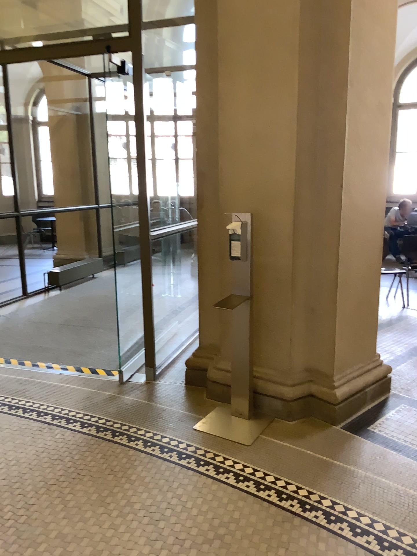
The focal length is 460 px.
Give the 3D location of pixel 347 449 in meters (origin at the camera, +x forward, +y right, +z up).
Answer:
(2.67, 0.80, -1.00)

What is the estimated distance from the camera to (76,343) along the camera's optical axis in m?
4.41

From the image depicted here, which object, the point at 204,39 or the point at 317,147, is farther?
the point at 204,39

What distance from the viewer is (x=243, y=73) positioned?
285 centimetres

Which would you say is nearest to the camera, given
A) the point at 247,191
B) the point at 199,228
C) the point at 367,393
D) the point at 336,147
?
the point at 336,147

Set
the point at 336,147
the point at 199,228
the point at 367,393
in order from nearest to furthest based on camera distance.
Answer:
the point at 336,147 → the point at 367,393 → the point at 199,228

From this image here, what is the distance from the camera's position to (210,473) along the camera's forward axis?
245cm

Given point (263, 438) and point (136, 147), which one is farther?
point (136, 147)

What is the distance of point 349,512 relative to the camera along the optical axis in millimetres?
2162

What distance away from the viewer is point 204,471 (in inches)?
97.4

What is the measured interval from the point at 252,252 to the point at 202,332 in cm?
97

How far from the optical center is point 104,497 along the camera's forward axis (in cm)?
228

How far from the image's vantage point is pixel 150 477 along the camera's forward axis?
243cm

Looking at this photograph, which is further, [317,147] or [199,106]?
[199,106]

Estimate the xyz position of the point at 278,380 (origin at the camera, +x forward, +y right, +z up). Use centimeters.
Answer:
(306, 46, -69)

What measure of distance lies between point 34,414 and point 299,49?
285 centimetres

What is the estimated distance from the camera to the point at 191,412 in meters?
3.10

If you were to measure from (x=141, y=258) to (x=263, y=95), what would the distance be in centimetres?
140

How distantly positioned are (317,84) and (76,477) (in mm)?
2606

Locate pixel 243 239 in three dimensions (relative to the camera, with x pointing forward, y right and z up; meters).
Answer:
(2.77, 0.20, 0.22)

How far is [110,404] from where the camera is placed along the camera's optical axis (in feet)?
10.6

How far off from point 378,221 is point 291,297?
0.84 meters

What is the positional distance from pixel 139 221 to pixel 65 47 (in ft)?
4.38
